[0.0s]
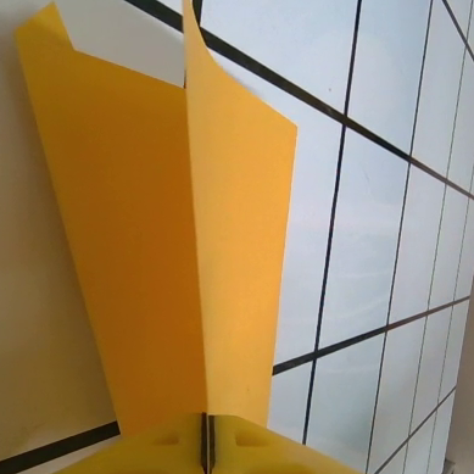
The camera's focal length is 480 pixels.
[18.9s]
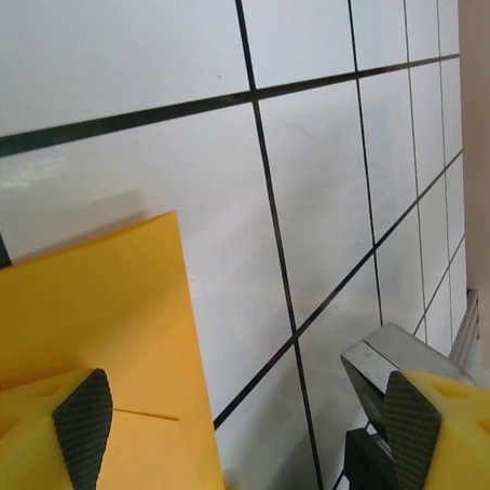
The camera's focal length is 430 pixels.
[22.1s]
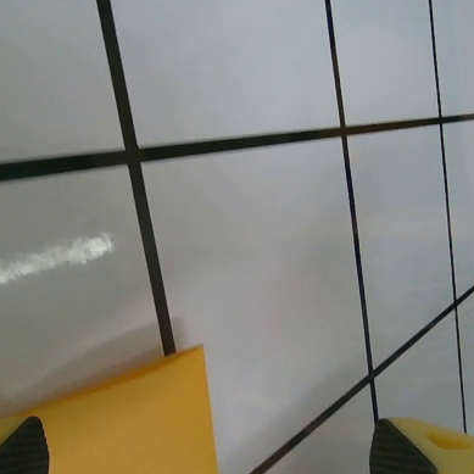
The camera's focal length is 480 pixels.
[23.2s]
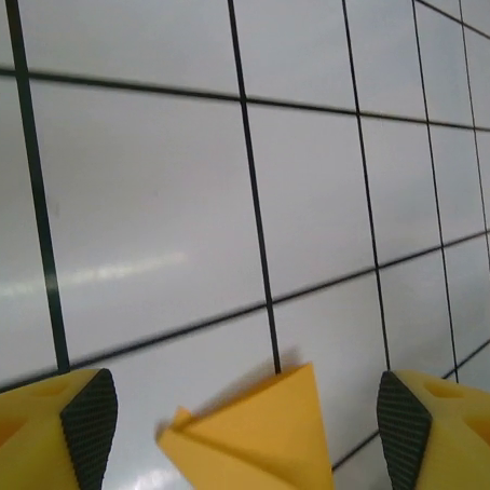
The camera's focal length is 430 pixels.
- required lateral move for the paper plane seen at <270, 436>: right
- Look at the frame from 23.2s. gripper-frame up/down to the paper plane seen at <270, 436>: 10 centimeters down
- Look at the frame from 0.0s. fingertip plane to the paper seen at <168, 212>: 3 centimeters
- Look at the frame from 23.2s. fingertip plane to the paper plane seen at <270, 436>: 6 centimeters
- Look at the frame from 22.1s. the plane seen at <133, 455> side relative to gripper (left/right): left
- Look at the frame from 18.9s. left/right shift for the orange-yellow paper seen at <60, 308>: 4 centimeters left
